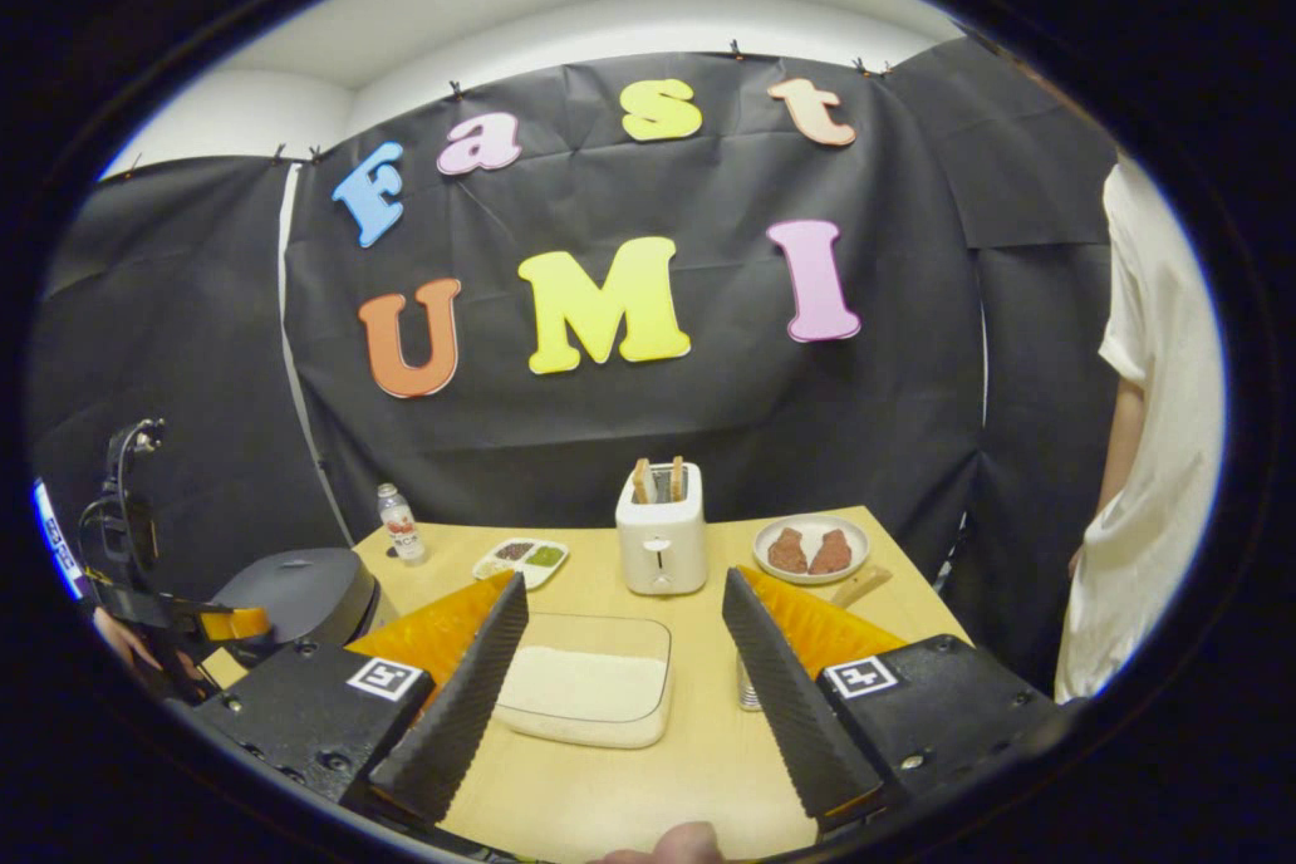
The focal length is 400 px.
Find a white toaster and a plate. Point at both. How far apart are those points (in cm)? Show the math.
White toaster: pixel (657, 526), depth ≈ 53.5 cm
Plate: pixel (813, 526), depth ≈ 65.6 cm
Offset across the image ≈ 30.7 cm
Depth offset = 65.6 - 53.5 = 12.1 cm
Total distance = sqrt(offset across the image^2 + depth offset^2) = sqrt(30.7^2 + 12.1^2) = 33.0 cm
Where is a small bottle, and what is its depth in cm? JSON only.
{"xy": [394, 507], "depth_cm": 65.6}
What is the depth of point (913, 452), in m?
0.780
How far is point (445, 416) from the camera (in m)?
0.918
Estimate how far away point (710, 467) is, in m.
0.866
